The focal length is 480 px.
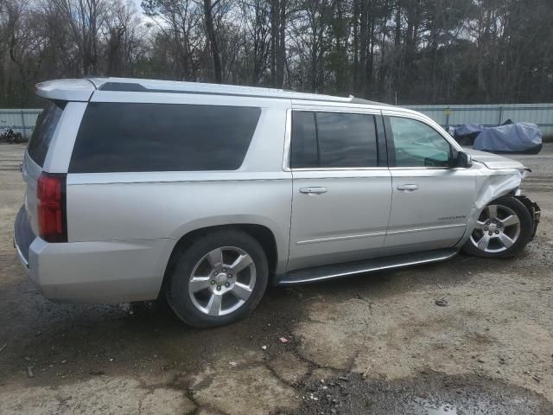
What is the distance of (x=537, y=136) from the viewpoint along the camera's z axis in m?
18.8

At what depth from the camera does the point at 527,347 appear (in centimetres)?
354

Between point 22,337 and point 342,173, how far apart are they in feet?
9.38

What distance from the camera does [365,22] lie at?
124 ft

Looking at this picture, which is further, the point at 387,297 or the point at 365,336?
the point at 387,297

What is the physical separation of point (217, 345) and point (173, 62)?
3534 cm

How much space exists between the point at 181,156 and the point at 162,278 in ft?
2.91

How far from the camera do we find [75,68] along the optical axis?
39344mm

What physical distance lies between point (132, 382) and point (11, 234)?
431 cm

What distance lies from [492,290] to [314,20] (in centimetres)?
2759

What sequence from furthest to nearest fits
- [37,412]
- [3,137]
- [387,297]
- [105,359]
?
[3,137]
[387,297]
[105,359]
[37,412]

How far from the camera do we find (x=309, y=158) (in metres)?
3.98

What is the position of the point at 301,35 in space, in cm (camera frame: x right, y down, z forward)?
(157, -1060, 2930)

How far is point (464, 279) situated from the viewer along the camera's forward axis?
4.90 metres

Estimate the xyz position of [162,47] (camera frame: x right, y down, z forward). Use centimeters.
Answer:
(-881, -1236, 3697)

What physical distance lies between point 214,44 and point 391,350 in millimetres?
16522

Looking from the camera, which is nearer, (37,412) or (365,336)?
(37,412)

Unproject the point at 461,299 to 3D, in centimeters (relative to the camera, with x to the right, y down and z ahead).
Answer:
(171, 85, 441)

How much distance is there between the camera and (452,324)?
12.8 ft

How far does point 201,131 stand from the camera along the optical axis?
3535mm

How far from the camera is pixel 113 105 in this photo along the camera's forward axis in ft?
10.6

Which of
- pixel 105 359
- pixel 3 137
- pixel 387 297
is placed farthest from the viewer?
pixel 3 137

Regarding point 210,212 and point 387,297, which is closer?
point 210,212
